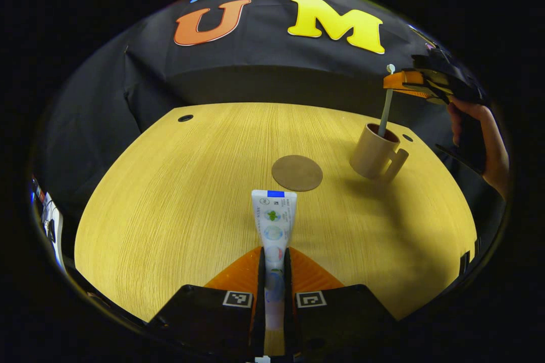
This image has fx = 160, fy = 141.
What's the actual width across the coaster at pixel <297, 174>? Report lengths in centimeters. 8.8 cm
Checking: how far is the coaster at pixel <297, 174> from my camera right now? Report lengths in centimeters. 27.0 cm
